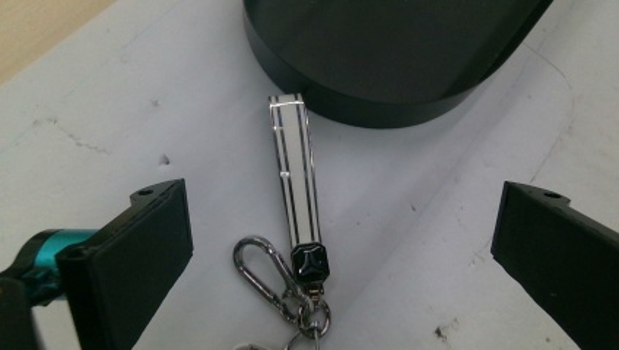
- Compare the depth of the black tray located at (x=380, y=59) and the silver clip located at (x=264, y=269). Which is farther?
- the black tray
- What is the distance between the camera and the keychain strap located at (x=294, y=171)? Give it in inches.
- 6.0 inches
- In terms of distance to the camera, which is greater: pixel (x=171, y=320) or pixel (x=329, y=51)?
- pixel (x=329, y=51)
